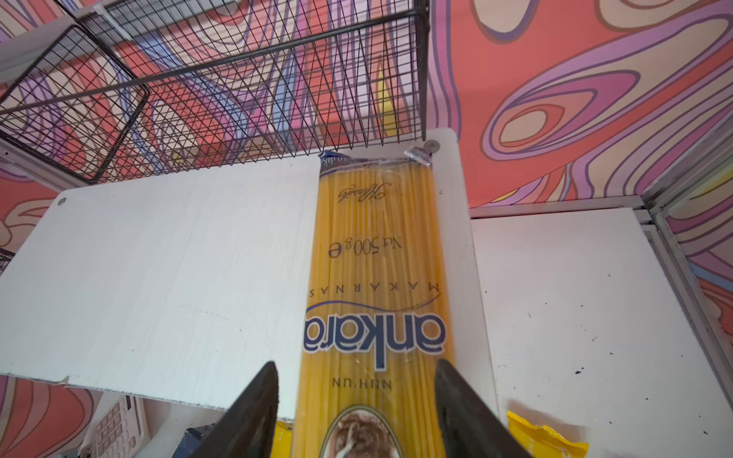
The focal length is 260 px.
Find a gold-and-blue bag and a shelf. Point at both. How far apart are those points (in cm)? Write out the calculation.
Gold-and-blue bag: pixel (376, 245), depth ≈ 15.2 cm
Shelf: pixel (159, 258), depth ≈ 23.5 cm
Gap in the image plane ≈ 19.1 cm
Depth gap = 23.5 − 15.2 = 8.3 cm
Straight-line distance = √(gap in the image plane² + depth gap²) = √(19.1² + 8.3²) = 20.8 cm
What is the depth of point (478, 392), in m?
0.126
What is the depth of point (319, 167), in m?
0.228
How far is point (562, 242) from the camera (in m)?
0.469
